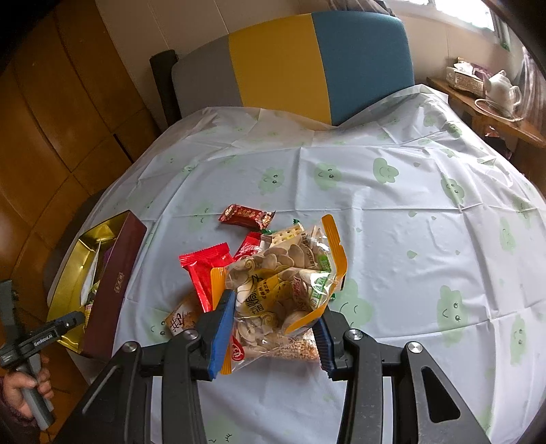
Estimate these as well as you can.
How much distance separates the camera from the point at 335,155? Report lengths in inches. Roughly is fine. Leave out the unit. 13
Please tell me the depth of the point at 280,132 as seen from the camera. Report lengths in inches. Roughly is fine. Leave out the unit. 29
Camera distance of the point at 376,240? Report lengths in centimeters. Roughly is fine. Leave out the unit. 23
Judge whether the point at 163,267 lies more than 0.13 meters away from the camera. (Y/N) Y.
